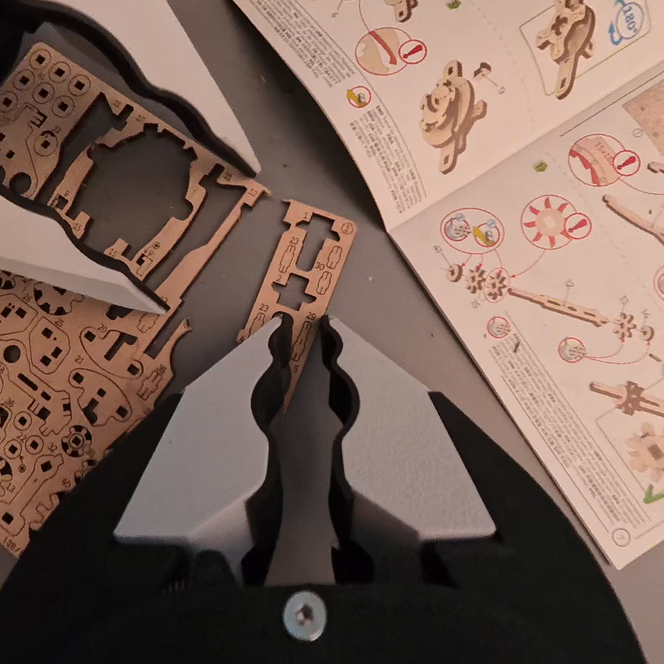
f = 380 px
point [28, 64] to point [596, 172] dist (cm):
25.4
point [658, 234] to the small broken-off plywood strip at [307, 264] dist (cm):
13.9
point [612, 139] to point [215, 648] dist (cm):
20.9
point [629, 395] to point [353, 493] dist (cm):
13.6
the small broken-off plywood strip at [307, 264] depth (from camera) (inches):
6.3
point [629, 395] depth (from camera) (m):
0.150
